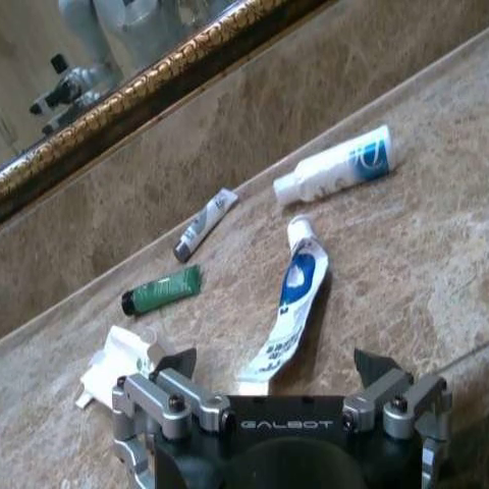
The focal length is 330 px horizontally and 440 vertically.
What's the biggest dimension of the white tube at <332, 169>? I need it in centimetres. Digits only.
13.7
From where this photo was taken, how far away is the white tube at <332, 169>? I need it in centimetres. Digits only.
37.7
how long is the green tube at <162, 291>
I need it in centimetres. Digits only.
10.1
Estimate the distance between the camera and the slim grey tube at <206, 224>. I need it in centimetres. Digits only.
47.2
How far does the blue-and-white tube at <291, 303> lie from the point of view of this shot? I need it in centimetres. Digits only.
30.3
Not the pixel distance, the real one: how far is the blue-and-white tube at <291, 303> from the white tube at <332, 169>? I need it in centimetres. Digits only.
13.9
